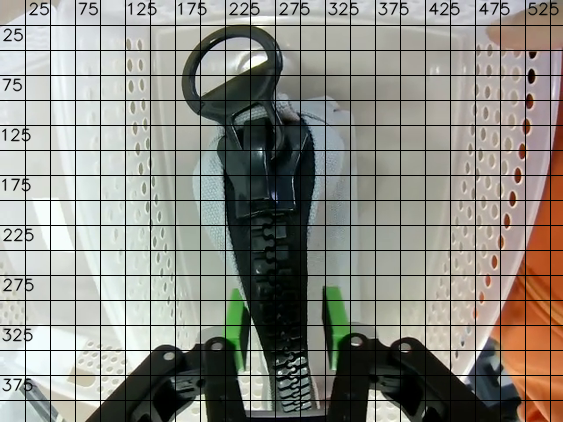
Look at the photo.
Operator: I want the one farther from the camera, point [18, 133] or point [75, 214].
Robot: point [18, 133]
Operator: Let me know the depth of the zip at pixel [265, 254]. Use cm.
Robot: 11.2
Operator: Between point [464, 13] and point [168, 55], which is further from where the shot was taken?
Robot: point [168, 55]
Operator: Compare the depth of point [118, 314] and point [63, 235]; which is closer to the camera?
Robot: point [118, 314]
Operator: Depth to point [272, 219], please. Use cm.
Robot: 10.8
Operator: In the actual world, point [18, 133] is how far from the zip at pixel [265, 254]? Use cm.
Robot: 23.6
